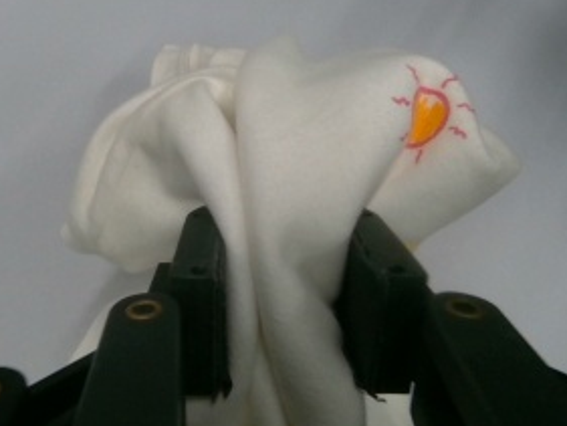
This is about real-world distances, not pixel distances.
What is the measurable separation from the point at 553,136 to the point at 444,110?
238mm

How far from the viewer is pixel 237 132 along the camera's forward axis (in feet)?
0.29

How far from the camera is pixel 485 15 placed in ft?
1.02

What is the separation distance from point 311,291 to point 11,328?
0.571 feet

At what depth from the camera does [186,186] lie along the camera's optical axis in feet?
0.32

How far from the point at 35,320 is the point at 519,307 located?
0.25m

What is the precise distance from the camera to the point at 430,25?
299 millimetres

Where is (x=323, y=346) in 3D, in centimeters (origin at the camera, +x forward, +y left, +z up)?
(8.5, -0.7, -2.5)

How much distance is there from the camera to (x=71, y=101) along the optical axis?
0.753ft

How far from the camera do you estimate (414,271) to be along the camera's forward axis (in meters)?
0.07

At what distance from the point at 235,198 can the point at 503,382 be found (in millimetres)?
52

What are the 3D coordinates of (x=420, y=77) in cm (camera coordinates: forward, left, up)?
(9.5, -2.8, 2.8)

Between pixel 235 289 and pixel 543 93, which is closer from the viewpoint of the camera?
pixel 235 289

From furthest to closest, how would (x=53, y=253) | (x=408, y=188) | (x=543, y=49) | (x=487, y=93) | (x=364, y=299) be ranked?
(x=543, y=49) > (x=487, y=93) > (x=53, y=253) > (x=408, y=188) > (x=364, y=299)

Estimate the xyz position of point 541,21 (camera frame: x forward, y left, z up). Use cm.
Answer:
(32.1, -17.6, 13.2)

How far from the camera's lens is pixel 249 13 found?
0.892ft

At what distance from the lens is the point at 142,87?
9.50 inches

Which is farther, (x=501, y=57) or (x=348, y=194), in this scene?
(x=501, y=57)

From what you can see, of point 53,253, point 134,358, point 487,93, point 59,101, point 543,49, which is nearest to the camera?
point 134,358

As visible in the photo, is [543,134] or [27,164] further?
[543,134]

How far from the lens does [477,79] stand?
0.965 feet

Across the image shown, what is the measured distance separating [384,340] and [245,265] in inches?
1.11
